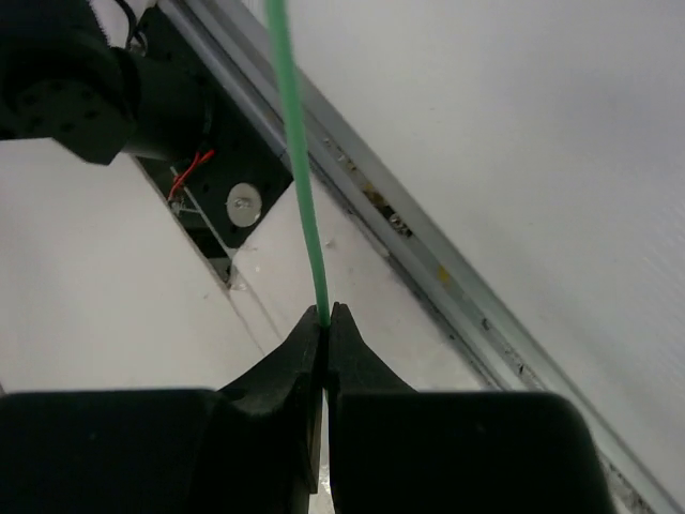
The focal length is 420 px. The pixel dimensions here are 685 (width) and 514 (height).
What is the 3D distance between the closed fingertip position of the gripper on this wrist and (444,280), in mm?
93

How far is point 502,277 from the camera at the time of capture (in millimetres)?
206

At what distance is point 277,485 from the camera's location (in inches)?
2.24

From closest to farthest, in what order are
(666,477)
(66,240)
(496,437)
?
(496,437), (666,477), (66,240)

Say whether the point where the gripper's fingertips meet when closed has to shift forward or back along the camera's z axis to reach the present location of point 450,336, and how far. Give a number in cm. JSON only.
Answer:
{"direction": "forward", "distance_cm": 7.2}

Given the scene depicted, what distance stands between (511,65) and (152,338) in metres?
0.33

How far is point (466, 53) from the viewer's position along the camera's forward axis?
0.684ft

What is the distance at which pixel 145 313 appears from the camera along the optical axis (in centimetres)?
36.3

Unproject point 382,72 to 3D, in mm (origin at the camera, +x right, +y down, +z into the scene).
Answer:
(21, -104, 233)

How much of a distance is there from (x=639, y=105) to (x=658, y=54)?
20 millimetres

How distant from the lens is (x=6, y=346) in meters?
0.51

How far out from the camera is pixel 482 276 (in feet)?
0.69

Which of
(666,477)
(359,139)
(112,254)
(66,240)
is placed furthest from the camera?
(66,240)

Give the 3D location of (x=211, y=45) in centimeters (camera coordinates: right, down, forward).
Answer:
(-9.6, -15.5, 30.2)

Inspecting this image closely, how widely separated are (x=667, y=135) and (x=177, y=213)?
31.9cm

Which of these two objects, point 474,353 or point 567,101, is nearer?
point 567,101

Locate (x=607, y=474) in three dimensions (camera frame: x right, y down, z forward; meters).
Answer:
(0.118, 0.096, 0.187)

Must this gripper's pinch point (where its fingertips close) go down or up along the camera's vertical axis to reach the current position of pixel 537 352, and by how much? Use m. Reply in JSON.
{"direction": "down", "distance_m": 0.025}

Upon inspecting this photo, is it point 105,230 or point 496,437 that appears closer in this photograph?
point 496,437

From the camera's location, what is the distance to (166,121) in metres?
0.26

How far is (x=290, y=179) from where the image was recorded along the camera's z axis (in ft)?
0.88

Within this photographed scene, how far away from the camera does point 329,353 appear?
0.10 meters

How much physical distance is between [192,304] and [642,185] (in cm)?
29.6

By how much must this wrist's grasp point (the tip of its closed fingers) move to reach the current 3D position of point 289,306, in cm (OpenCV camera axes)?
(-3.0, 1.1, 12.5)

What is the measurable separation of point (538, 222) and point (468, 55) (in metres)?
0.09

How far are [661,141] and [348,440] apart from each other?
7.86 inches
